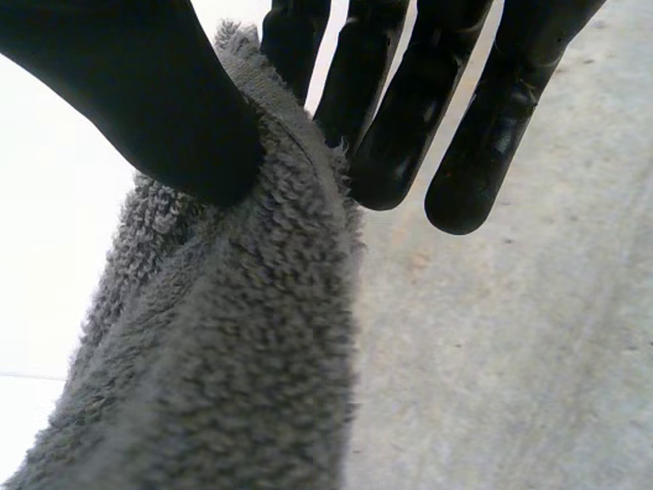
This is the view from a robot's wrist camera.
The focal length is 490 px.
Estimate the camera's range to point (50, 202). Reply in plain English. 73.0 cm.
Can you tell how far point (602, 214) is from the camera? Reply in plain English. 67.1 cm, roughly.
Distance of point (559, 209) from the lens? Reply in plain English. Looks like 70.3 cm.
